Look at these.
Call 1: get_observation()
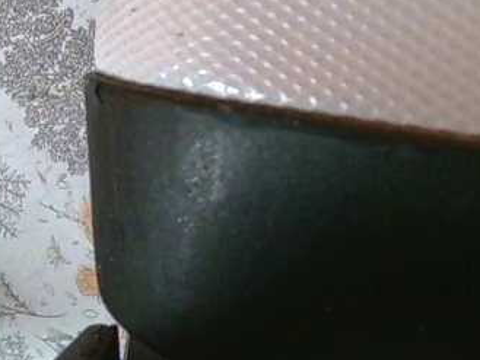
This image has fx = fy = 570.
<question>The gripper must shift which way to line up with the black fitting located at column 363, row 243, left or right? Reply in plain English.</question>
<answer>That's right.</answer>
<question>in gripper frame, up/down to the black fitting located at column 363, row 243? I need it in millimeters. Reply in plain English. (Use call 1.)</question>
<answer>45 mm up.</answer>
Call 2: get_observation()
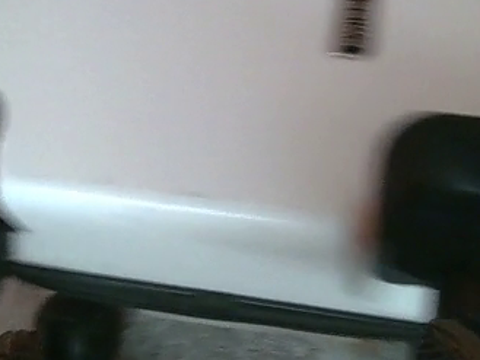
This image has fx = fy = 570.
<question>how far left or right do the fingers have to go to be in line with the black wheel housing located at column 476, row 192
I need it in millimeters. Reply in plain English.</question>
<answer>87 mm right to line up with the black wheel housing located at column 476, row 192.</answer>
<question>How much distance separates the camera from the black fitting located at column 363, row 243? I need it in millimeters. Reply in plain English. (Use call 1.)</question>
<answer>The black fitting located at column 363, row 243 sits about 47 mm away.</answer>
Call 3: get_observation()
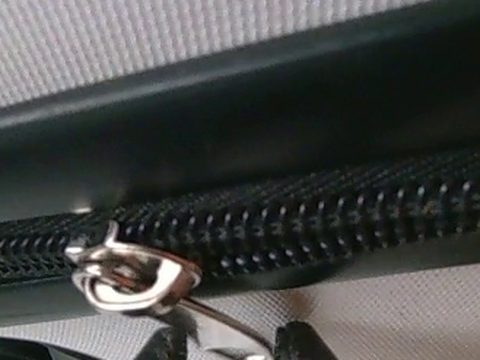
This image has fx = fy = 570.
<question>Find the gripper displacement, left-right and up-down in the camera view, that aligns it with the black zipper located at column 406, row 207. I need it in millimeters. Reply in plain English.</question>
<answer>Translate 17 mm right and 41 mm up.</answer>
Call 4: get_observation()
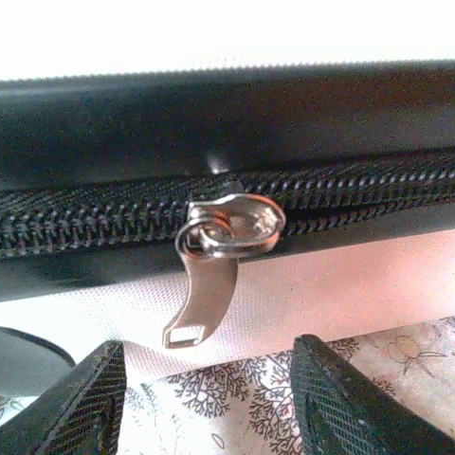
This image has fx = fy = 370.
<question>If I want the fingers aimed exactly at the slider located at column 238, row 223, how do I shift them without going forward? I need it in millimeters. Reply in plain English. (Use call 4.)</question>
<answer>Move 5 mm right and 41 mm up.</answer>
